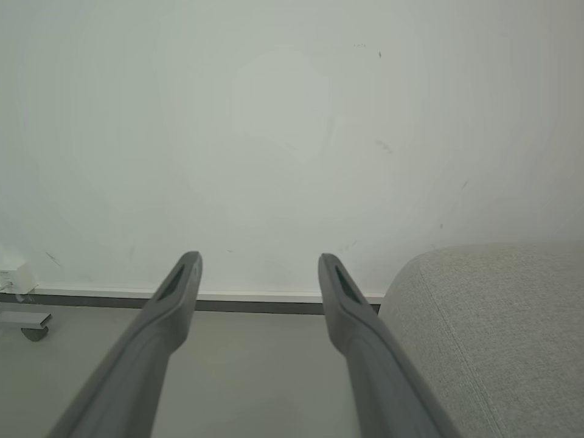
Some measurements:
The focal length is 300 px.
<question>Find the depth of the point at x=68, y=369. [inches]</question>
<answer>roughly 25.1 inches</answer>
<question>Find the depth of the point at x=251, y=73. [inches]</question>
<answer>roughly 22.3 inches</answer>
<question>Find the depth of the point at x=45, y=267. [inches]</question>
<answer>roughly 31.2 inches</answer>
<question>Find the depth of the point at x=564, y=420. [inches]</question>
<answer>roughly 8.0 inches</answer>
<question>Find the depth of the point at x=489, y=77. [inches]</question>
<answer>roughly 21.4 inches</answer>
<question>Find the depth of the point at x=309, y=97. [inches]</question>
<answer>roughly 22.7 inches</answer>
